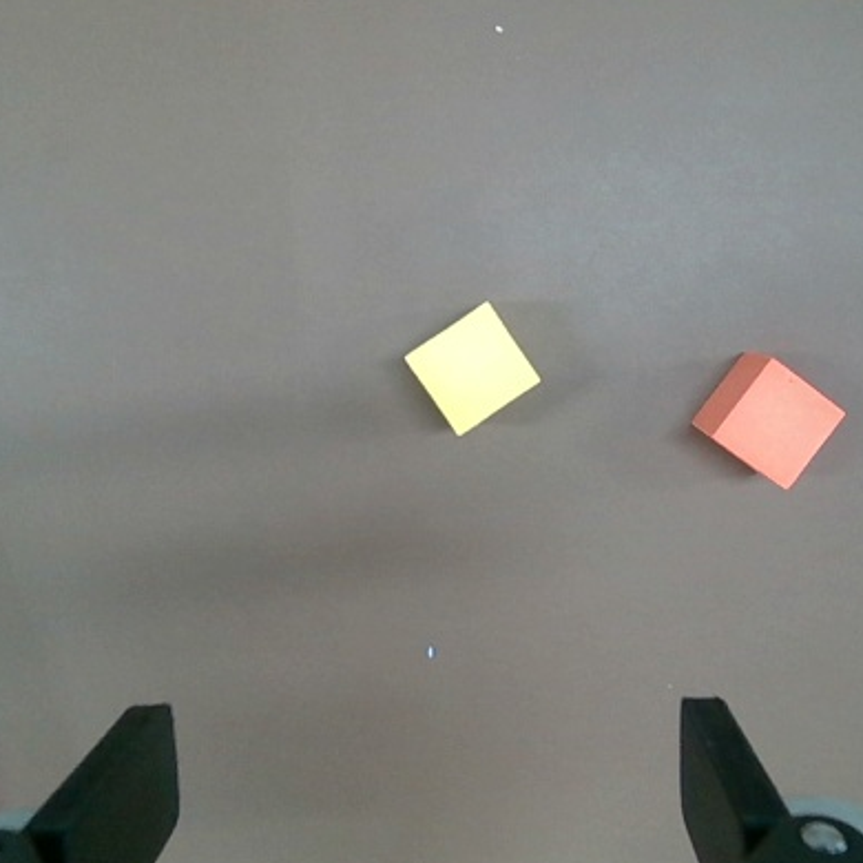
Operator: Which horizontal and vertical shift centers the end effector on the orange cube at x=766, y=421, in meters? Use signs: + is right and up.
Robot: [+0.191, +0.005]
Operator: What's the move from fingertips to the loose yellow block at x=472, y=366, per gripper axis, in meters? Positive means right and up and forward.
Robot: [+0.006, +0.040, +0.372]
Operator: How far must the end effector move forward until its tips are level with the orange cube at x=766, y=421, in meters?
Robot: 0.376
